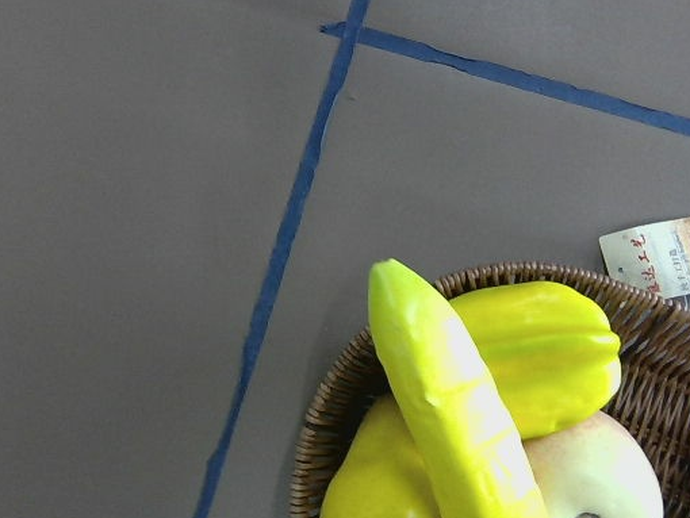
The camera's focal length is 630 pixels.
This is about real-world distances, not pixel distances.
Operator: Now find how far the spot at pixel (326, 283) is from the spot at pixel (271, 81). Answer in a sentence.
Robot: The segment joining the spot at pixel (271, 81) and the spot at pixel (326, 283) has a length of 121 mm.
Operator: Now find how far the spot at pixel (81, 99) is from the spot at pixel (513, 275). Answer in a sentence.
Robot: The segment joining the spot at pixel (513, 275) and the spot at pixel (81, 99) has a length of 262 mm.
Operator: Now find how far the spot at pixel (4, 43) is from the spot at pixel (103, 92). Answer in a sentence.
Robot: The segment joining the spot at pixel (103, 92) and the spot at pixel (4, 43) has a length of 65 mm.
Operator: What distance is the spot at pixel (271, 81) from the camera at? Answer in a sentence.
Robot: The spot at pixel (271, 81) is at a depth of 362 mm.
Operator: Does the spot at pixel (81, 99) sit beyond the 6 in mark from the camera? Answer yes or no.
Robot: yes
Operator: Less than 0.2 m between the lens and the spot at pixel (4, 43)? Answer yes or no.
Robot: no
